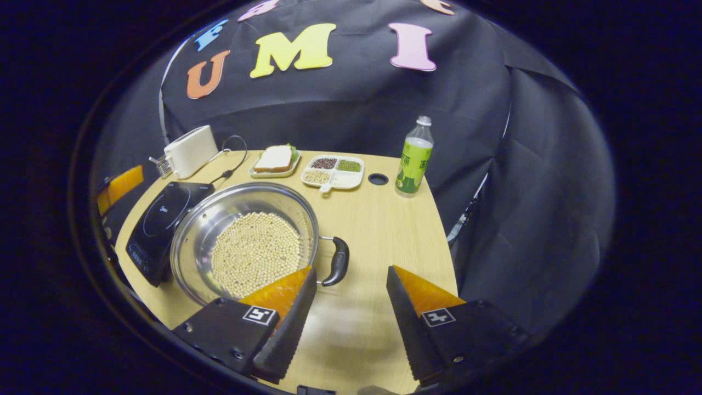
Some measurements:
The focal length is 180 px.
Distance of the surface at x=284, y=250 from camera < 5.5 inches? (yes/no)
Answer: no
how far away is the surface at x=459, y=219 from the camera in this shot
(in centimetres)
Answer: approximately 89.5 centimetres
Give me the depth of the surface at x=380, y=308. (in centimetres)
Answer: approximately 21.9 centimetres
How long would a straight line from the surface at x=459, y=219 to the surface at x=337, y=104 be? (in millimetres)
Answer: approximately 924 millimetres
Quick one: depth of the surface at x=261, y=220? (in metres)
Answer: approximately 0.317 metres
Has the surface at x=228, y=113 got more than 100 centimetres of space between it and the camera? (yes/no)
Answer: no
